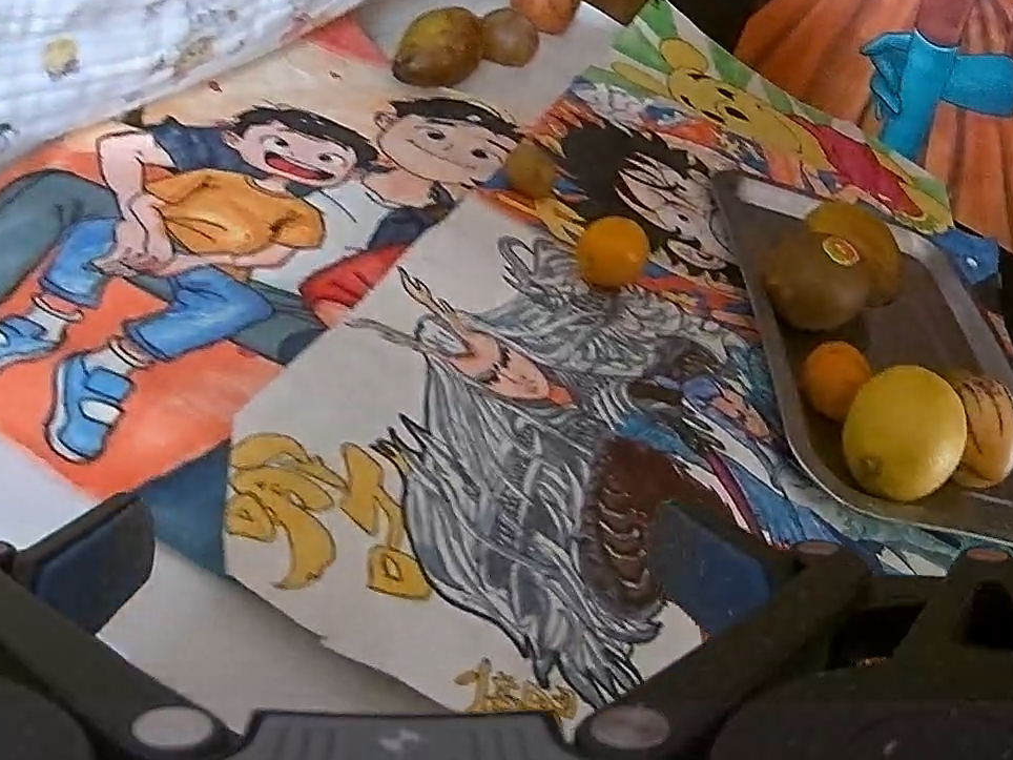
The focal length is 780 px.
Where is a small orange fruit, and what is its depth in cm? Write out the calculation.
Pixel: (614, 249)
Edge pixels: (612, 217), (612, 289)
Apparent span = 289 - 217 = 72 px
True span: about 3.2 cm
Distance from the camera = focal length * true span / apparent span = 780 * 3.2 / 72 = 34.7 cm
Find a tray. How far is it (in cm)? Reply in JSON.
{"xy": [934, 325], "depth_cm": 40.8}
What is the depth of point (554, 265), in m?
0.351
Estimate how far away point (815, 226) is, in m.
0.400
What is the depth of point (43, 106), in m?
0.263
